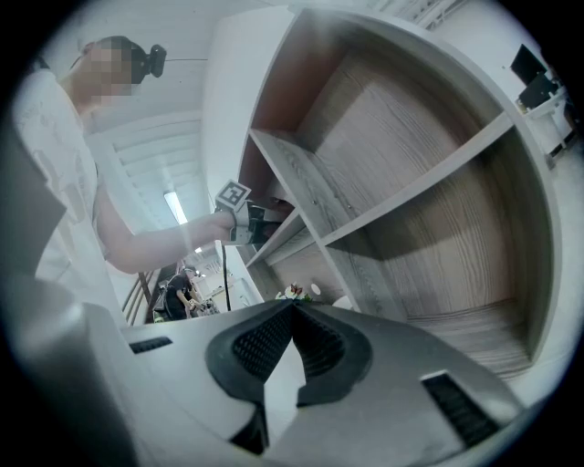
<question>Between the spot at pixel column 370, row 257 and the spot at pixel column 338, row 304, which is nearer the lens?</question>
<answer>the spot at pixel column 370, row 257</answer>
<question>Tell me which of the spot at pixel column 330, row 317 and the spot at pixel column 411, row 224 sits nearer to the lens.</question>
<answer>the spot at pixel column 330, row 317</answer>
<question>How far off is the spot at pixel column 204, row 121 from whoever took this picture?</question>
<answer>111.1 cm</answer>
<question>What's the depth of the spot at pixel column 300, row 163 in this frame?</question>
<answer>26.8 cm</answer>
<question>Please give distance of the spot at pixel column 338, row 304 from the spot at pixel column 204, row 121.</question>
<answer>192.2 cm</answer>
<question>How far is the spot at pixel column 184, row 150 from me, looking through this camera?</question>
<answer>149.9 cm</answer>
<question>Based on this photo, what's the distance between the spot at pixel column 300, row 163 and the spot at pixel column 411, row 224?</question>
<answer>24.6 cm</answer>
